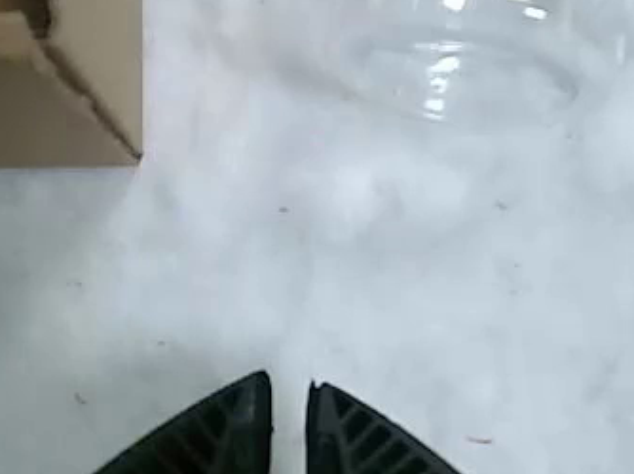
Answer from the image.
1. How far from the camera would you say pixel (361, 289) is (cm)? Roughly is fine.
about 19 cm
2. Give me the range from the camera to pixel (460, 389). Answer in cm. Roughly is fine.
about 18 cm
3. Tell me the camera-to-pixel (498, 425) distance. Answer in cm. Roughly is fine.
about 18 cm
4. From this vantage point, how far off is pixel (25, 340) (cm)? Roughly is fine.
about 19 cm
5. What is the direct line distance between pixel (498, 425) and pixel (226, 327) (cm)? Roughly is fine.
about 6 cm
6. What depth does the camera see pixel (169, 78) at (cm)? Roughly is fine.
about 20 cm
